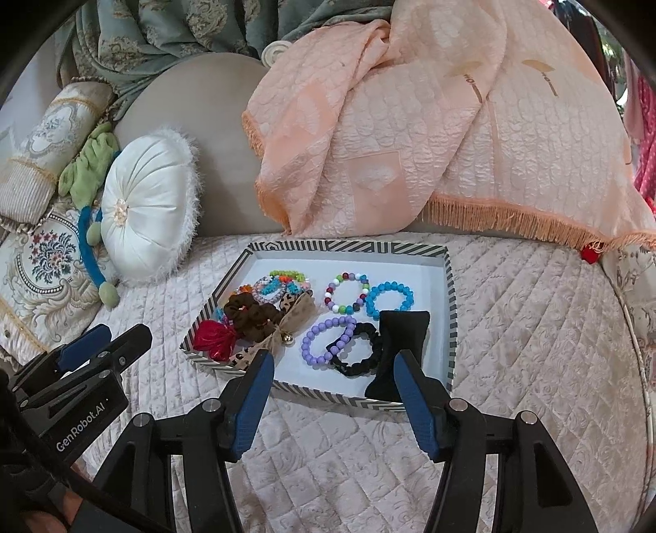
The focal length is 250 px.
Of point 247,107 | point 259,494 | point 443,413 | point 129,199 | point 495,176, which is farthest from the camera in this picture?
point 129,199

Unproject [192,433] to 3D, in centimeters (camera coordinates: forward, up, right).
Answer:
(6.1, -4.4, -4.3)

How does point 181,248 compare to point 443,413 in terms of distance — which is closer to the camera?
point 443,413

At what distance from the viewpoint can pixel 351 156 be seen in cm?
37.3

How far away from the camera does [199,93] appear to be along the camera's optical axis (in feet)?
1.24

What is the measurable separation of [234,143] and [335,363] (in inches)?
18.74

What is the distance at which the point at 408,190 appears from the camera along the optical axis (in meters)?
0.35

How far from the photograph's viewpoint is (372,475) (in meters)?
0.18

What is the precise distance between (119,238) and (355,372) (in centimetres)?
61.3

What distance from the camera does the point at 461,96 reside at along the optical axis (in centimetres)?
25.0

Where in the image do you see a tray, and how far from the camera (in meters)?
(449, 311), 0.271 meters

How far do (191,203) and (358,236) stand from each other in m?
0.35

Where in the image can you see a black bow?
(399, 349)

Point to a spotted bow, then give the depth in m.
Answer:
(297, 308), 0.312 m

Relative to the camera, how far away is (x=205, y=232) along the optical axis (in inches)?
24.27

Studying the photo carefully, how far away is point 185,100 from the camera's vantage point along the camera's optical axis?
389 millimetres

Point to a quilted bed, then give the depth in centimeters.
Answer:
[533, 328], 24.4 centimeters

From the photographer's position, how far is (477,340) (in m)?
0.26

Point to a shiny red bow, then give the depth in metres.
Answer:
(215, 340), 0.303 metres

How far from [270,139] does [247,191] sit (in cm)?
15.9

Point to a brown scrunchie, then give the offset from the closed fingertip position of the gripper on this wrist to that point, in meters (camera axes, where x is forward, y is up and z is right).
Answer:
[250,315], offset (0.163, 0.007, -0.097)

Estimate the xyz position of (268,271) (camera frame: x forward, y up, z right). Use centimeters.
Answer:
(42.2, 3.4, -10.5)

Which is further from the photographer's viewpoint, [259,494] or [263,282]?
[263,282]
